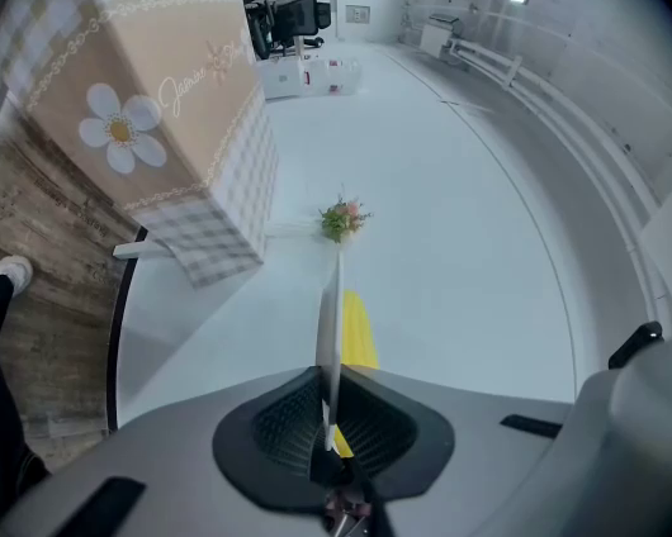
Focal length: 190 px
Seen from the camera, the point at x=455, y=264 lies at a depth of 0.70 m.
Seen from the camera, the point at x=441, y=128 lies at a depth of 1.19 m.
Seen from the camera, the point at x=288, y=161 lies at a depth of 0.92 m.
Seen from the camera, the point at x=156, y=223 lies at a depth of 0.37 m.
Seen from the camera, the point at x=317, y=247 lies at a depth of 0.71 m.
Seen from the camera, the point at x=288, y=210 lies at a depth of 0.77 m.
